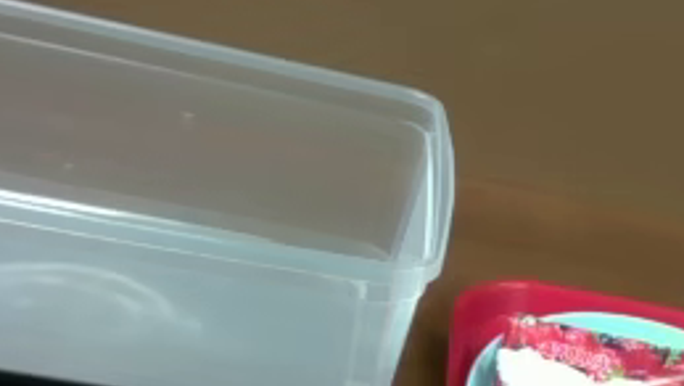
Give me the depth of the point at 590,191. In inches, please.
~24.3 inches

What's the camera's distance to the point at 616,276 in inches?
~20.4 inches

The point at 294,300 or the point at 9,54: which one is nearer the camera?
the point at 294,300

What's the distance to the point at 252,204 from the camera position in inches?
~18.9 inches

Which is the far one, the point at 529,128 or the point at 344,326?
the point at 529,128

Estimate how far the point at 9,54 lies from the point at 590,191 in the physical scene. In inches, please.
~14.7 inches

Tell me how far it is between the point at 616,276 and the point at 252,204. In inches, please.
~8.8 inches

The point at 529,128 and the point at 344,326: distance in inches?
~13.6 inches

